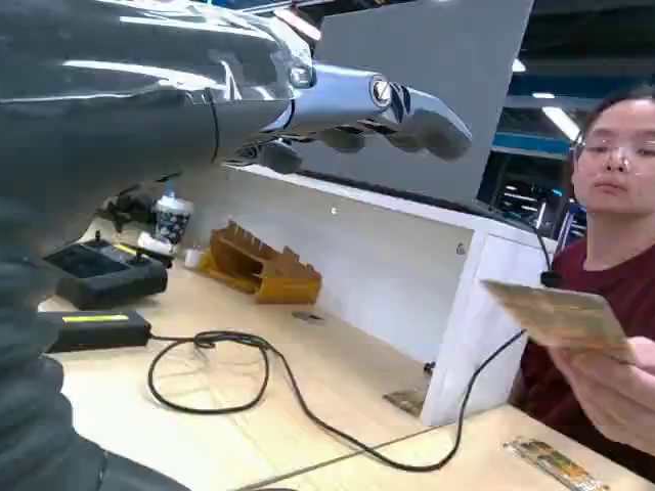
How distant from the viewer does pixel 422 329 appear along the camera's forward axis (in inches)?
28.98

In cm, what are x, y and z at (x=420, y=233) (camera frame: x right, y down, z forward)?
(16.2, -2.0, 75.6)

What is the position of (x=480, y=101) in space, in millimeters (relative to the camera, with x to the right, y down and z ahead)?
(177, -166, 495)

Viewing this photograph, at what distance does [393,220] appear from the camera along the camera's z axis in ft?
2.610

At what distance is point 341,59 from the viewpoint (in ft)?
2.149

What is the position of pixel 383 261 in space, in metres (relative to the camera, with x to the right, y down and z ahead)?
(0.104, 0.029, 0.805)

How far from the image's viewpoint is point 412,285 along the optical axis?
756mm

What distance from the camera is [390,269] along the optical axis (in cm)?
79.1

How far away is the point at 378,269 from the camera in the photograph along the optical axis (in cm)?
81.1

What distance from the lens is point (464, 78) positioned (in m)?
0.511

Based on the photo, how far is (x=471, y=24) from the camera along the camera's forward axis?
508mm

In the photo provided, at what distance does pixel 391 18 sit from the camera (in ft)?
1.942
